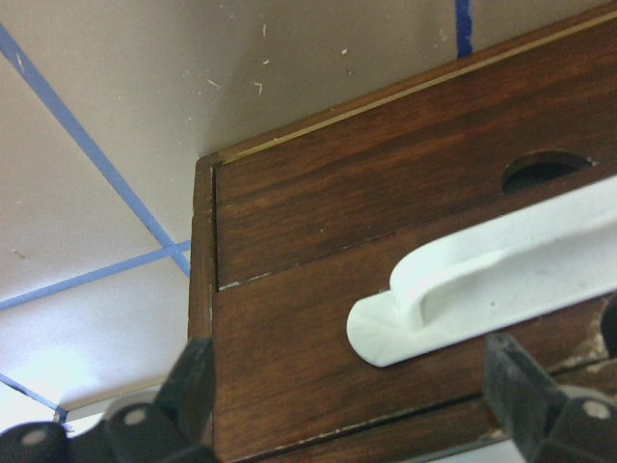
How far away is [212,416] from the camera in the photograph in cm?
17.7

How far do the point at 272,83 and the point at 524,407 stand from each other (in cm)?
21.9

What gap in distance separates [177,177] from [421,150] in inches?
6.52

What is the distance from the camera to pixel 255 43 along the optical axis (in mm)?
252

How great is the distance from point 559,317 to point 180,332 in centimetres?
35.6

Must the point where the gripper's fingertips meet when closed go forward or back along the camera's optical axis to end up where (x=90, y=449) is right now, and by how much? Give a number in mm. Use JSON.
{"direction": "back", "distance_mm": 64}

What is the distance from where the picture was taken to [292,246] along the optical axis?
0.731 ft

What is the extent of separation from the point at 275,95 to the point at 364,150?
0.227ft

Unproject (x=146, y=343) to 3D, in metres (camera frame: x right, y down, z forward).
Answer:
(-0.166, 0.110, 0.439)

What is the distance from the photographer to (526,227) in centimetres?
16.6

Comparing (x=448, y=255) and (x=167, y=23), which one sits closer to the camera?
(x=448, y=255)

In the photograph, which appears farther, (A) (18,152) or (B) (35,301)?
(B) (35,301)

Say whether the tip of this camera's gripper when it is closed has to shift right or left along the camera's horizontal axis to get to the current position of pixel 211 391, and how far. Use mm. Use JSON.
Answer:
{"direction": "left", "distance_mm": 44}

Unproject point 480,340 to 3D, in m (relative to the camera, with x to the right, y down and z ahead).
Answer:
(0.060, 0.040, 0.164)

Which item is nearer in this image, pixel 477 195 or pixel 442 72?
pixel 477 195

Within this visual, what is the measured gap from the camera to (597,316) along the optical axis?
0.519ft

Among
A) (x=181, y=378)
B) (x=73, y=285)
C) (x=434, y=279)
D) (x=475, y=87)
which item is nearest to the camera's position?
(x=181, y=378)

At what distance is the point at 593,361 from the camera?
14.9 centimetres

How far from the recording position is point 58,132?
10.68 inches

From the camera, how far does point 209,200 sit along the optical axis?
10.38 inches

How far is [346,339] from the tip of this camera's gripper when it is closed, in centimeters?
2.2

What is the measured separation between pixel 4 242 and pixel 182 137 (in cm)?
16.0

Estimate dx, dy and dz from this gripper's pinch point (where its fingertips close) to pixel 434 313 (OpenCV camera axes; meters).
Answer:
(0.032, -0.008, 0.008)

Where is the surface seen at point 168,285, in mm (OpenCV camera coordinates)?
(-126, 46, 383)

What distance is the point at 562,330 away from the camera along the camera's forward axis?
0.158 meters

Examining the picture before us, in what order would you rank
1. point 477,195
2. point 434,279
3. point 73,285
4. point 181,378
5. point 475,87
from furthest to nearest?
1. point 73,285
2. point 475,87
3. point 477,195
4. point 434,279
5. point 181,378

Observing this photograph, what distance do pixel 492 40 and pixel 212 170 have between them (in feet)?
0.620
